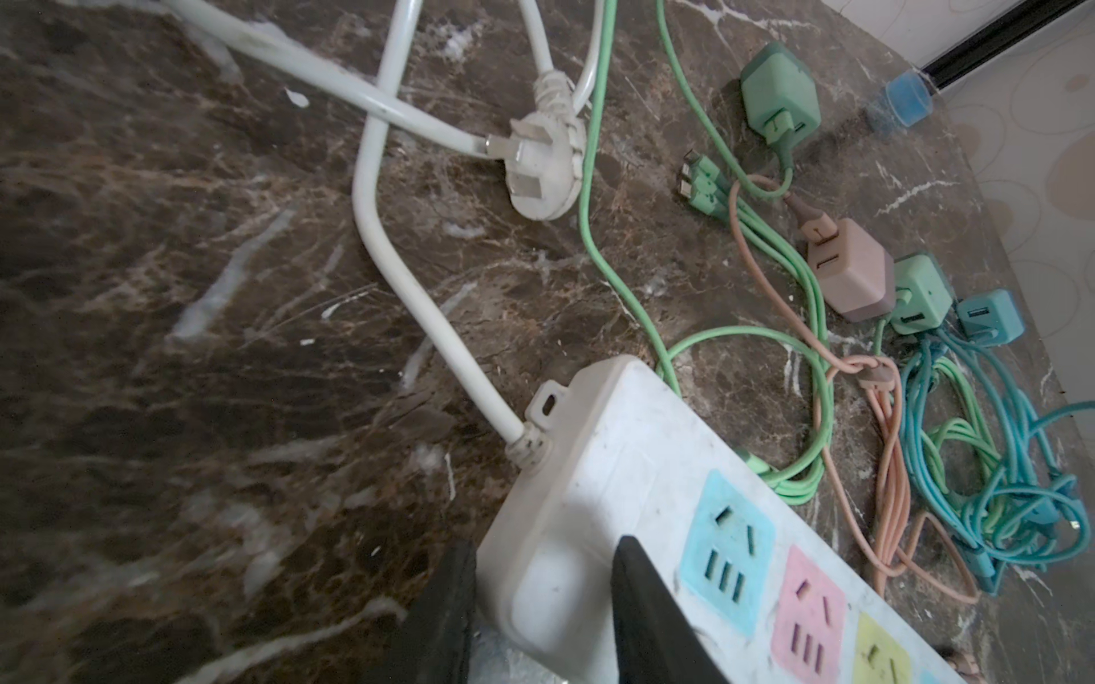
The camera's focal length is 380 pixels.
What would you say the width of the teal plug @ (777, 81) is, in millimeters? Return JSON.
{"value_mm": 58}
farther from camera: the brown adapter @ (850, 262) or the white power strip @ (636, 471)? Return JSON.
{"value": "brown adapter"}
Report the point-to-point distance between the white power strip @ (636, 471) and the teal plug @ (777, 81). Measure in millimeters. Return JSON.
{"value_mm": 242}
